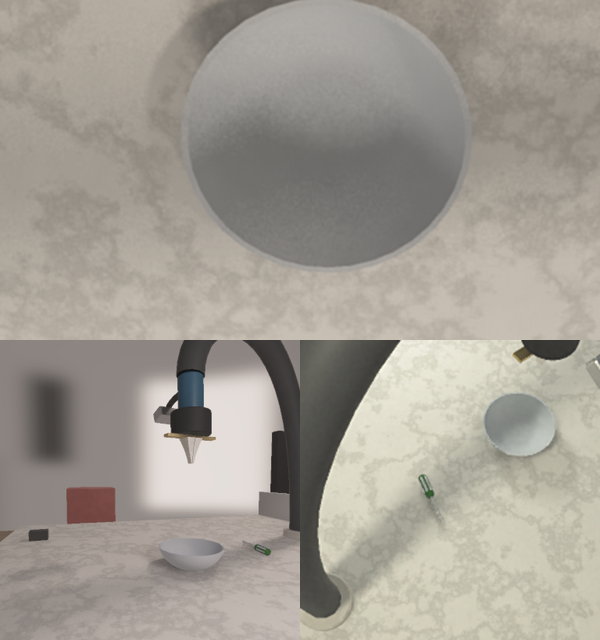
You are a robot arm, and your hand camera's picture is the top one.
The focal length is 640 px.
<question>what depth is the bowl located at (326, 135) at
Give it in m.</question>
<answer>~0.328m</answer>
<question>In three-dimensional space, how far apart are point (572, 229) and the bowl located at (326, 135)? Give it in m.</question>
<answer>~0.147m</answer>
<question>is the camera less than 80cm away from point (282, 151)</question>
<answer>yes</answer>
